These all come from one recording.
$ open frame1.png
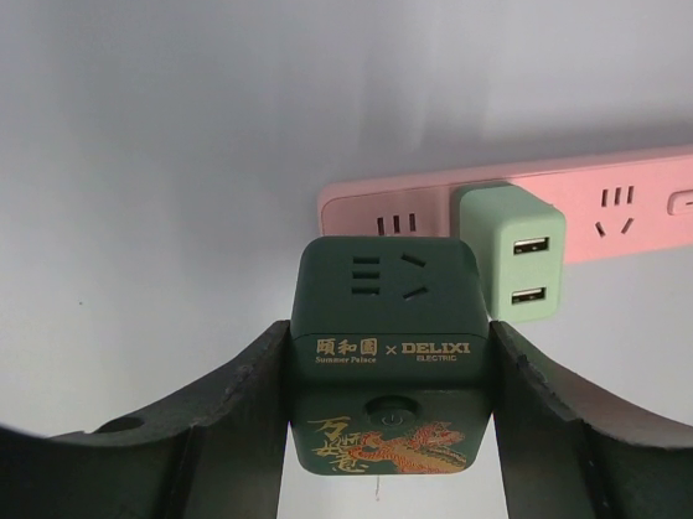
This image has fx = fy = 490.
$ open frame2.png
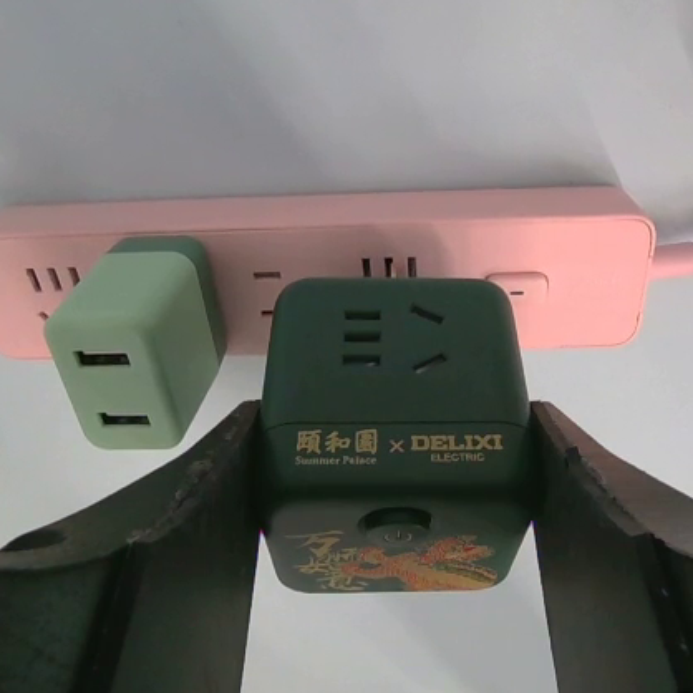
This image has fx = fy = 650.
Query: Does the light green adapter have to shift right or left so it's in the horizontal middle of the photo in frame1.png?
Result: left
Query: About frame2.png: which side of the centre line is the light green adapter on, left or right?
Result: left
